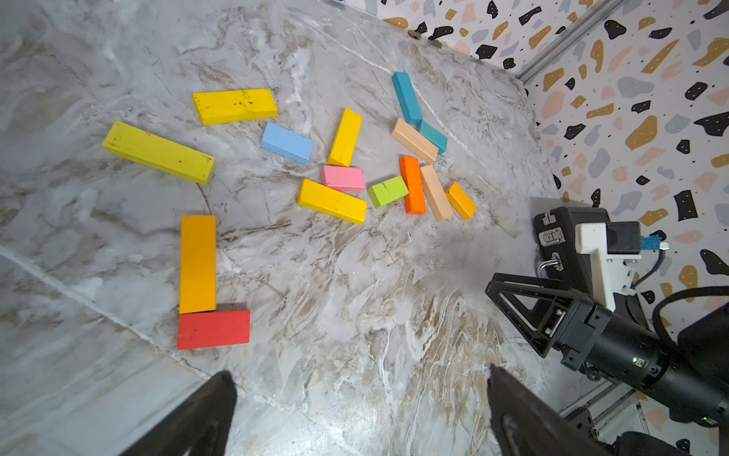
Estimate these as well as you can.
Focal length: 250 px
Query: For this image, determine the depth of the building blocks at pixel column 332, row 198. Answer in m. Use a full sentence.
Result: The estimated depth of the building blocks at pixel column 332, row 198 from the camera is 0.335 meters.
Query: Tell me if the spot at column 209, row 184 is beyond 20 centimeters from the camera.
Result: yes
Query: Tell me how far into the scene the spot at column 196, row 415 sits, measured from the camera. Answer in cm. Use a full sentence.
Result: In this image, the depth of the spot at column 196, row 415 is roughly 7.4 centimeters.
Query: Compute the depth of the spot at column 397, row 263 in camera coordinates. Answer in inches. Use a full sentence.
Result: The distance between the lens and the spot at column 397, row 263 is 14.7 inches.
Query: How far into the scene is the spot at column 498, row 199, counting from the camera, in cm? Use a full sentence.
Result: The camera is separated from the spot at column 498, row 199 by 52.3 centimeters.
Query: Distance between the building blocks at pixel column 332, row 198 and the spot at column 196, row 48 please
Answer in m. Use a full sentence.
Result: Going straight from the building blocks at pixel column 332, row 198 to the spot at column 196, row 48 covers 0.246 meters.
